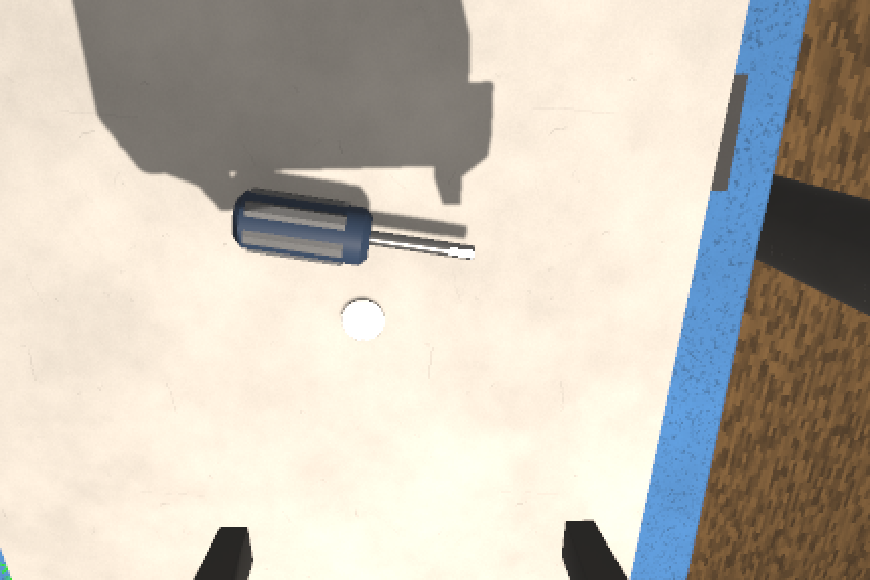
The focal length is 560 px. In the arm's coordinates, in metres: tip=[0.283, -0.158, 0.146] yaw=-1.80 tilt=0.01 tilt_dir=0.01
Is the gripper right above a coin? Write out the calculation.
Coin: at (361, 319)
Going straight down, the gripper lands at: (402, 321)
Gap right in the image ≈ -0.018 m
Gap up in the image ≈ 0.003 m
Image right, in the arm's axes = (cos(yaw), sin(yaw)) = (cos(-1.80), sin(-1.80)) = (-0.227, -0.974)
Image up, in the arm's axes = (-sin(yaw), cos(yaw)) = (0.974, -0.227)
Move = gap right × image right + gap up × image up = -0.018 × (-0.227, -0.974) + 0.003 × (0.974, -0.227) = (0.007, 0.017) m
Target = tip + move = (0.283, -0.158) + (0.007, 0.017) = (0.290, -0.141) m
Distance to move = √(0.007² + 0.017²) = 0.018 m
Lined up (within 0.02 m)? 0.018 < 0.02, so yes
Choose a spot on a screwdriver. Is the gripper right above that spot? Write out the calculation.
Screwdriver: at (319, 230)
Going straight down, the gripper lands at: (402, 321)
Gap right in the image ≈ -0.031 m
Gap up in the image ≈ 0.049 m
Image right, in the arm's axes = (cos(yaw), sin(yaw)) = (cos(-1.80), sin(-1.80)) = (-0.227, -0.974)
Image up, in the arm's axes = (-sin(yaw), cos(yaw)) = (0.974, -0.227)
Move = gap right × image right + gap up × image up = -0.031 × (-0.227, -0.974) + 0.049 × (0.974, -0.227) = (0.055, 0.019) m
Target = tip + move = (0.283, -0.158) + (0.055, 0.019) = (0.338, -0.139) m
Distance to move = √(0.055² + 0.019²) = 0.058 m
Lined up (within 0.02 m)? 0.058 ≥ 0.02, so no
